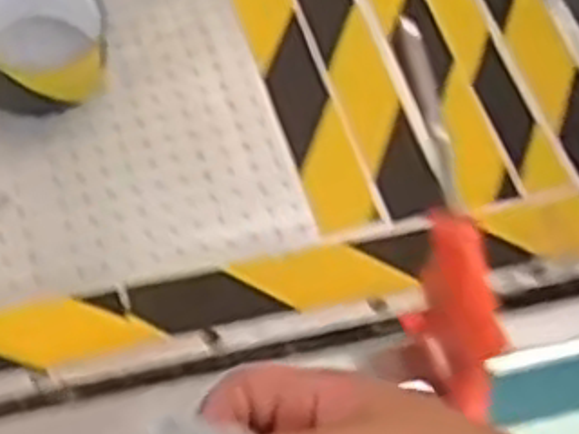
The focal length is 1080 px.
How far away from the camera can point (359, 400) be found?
40.1cm

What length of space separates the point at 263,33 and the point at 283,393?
0.367 m

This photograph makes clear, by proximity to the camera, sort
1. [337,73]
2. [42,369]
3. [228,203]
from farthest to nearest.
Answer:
[337,73] > [228,203] > [42,369]

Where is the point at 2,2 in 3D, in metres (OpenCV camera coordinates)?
(-0.175, -0.132, 0.651)

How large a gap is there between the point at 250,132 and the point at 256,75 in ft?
0.156

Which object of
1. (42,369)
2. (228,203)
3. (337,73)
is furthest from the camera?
(337,73)

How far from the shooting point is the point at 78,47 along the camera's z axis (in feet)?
2.194

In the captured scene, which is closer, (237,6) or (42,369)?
(42,369)

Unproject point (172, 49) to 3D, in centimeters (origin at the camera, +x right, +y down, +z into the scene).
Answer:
(-7.6, -10.9, 70.9)

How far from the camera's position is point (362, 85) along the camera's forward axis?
715 millimetres

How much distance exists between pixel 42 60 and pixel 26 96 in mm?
25

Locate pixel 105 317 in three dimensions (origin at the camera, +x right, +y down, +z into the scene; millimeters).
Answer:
(-102, 56, 597)

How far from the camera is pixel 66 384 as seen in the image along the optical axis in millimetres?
577

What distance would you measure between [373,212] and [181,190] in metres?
0.115

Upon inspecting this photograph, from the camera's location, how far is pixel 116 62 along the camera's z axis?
2.283 ft

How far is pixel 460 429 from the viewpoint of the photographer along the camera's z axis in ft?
1.264

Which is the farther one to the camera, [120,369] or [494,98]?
[494,98]

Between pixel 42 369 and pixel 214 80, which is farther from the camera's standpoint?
pixel 214 80

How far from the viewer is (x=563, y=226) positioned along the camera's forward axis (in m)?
0.672

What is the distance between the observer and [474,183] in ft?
2.260

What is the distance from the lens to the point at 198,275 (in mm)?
619

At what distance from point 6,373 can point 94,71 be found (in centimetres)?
20.6

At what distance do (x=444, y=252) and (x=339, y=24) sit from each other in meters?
0.297
